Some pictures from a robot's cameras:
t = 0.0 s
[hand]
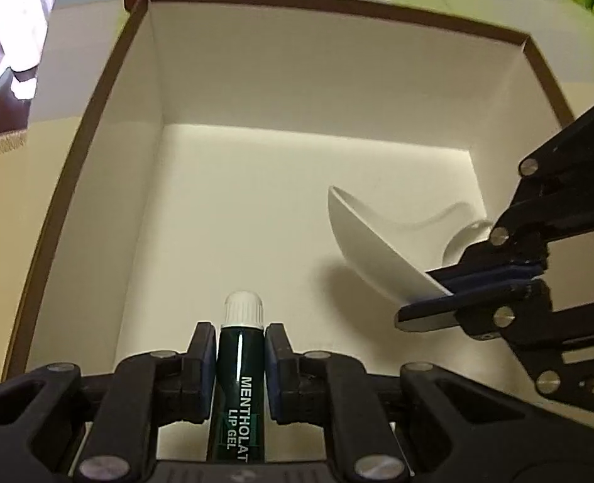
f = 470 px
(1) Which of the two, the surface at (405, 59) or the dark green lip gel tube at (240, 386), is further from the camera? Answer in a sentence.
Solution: Between the surface at (405, 59) and the dark green lip gel tube at (240, 386), the greater distance from the camera belongs to the surface at (405, 59).
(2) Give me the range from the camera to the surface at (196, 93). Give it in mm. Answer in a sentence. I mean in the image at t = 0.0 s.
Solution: The z-distance from the camera to the surface at (196, 93) is 310 mm.
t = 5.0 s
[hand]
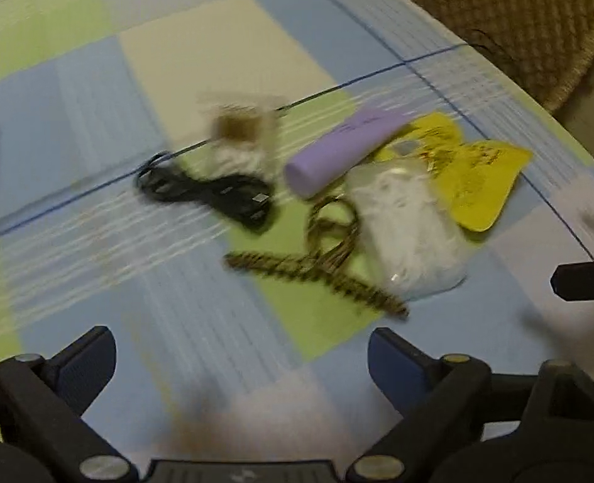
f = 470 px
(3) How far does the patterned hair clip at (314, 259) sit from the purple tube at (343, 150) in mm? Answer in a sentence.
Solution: The direct distance between the purple tube at (343, 150) and the patterned hair clip at (314, 259) works out to 78 mm.
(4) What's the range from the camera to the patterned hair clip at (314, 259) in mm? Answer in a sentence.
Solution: The distance from the camera to the patterned hair clip at (314, 259) is 285 mm.
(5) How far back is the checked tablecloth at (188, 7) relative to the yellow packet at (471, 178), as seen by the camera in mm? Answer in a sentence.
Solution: The distance from the camera to the checked tablecloth at (188, 7) exceeds that to the yellow packet at (471, 178) by 121 mm.
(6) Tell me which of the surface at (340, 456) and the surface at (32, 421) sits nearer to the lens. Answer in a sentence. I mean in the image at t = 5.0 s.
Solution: Comparing how far the surface at (340, 456) and the surface at (32, 421) are from the camera, the nearer is the surface at (32, 421).
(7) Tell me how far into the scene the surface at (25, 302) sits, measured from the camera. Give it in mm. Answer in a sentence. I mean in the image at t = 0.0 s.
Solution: Along the camera's viewing axis, the surface at (25, 302) is 141 mm out.
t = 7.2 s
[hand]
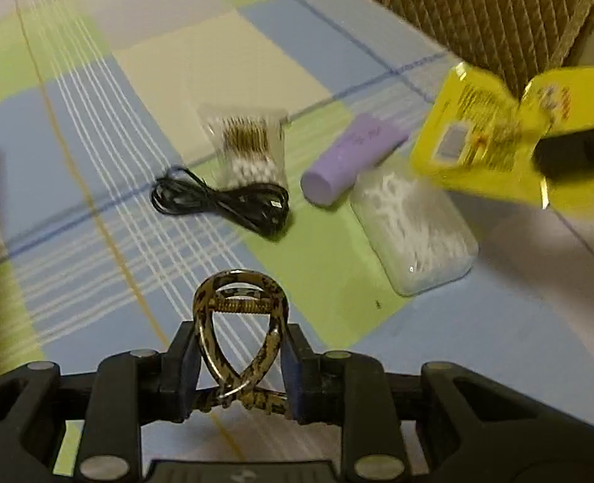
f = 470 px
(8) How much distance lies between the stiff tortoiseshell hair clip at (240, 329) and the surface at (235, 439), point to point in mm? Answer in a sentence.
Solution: A string stretched from the stiff tortoiseshell hair clip at (240, 329) to the surface at (235, 439) would measure 65 mm.
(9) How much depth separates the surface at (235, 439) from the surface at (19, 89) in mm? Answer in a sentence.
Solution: Taking the surface at (235, 439) as the reference, the surface at (19, 89) is farther away by 139 mm.
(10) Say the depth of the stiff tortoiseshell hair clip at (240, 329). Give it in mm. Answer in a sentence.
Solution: Seen from the camera, the stiff tortoiseshell hair clip at (240, 329) lies at a depth of 268 mm.
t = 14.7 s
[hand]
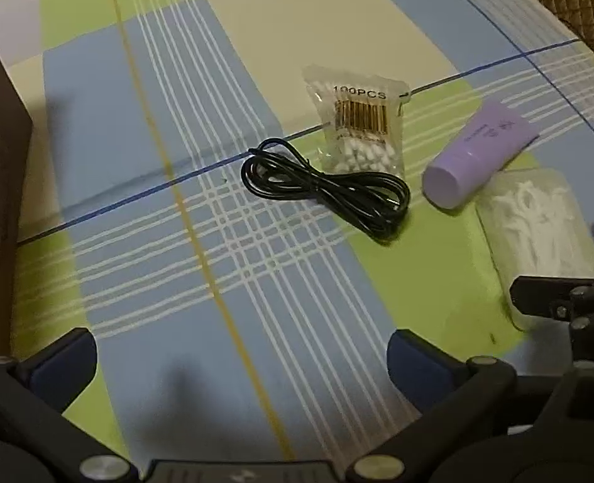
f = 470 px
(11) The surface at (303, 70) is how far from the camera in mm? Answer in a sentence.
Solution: From the viewpoint of this photo, the surface at (303, 70) is 317 mm away.
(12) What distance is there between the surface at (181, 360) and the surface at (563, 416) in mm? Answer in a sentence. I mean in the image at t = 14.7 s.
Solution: The direct distance between the surface at (181, 360) and the surface at (563, 416) works out to 186 mm.
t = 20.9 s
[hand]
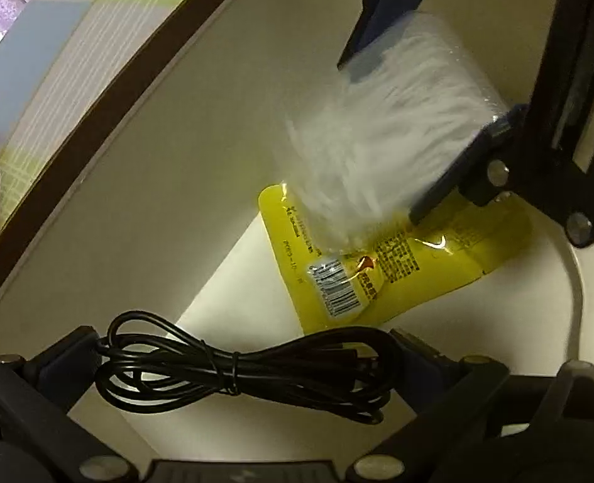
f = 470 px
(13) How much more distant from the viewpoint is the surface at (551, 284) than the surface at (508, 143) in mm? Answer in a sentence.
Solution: The front-to-back separation from the surface at (508, 143) back to the surface at (551, 284) is 77 mm.
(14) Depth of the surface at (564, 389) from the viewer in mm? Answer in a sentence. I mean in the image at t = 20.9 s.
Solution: Looking through the camera, the surface at (564, 389) is about 81 mm away.
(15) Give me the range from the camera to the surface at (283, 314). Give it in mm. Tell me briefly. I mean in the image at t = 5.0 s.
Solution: The depth of the surface at (283, 314) is 270 mm.
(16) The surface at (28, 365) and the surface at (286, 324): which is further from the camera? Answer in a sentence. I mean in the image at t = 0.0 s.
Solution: Looking at the surface at (28, 365) and the surface at (286, 324), the one further back is the surface at (286, 324).
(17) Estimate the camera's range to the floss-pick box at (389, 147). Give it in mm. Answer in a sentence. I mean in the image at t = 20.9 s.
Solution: The distance between the lens and the floss-pick box at (389, 147) is 156 mm.
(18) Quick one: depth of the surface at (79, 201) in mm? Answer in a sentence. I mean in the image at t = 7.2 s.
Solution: The z-distance from the camera to the surface at (79, 201) is 311 mm.
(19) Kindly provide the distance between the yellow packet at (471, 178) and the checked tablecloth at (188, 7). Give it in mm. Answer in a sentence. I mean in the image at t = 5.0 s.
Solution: The straight-line distance between the yellow packet at (471, 178) and the checked tablecloth at (188, 7) is 324 mm.
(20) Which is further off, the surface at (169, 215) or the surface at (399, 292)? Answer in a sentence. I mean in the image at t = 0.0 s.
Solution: Of the pair the surface at (169, 215) and the surface at (399, 292), the one farther out is the surface at (169, 215).
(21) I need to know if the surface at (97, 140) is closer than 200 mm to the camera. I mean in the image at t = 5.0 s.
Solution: no
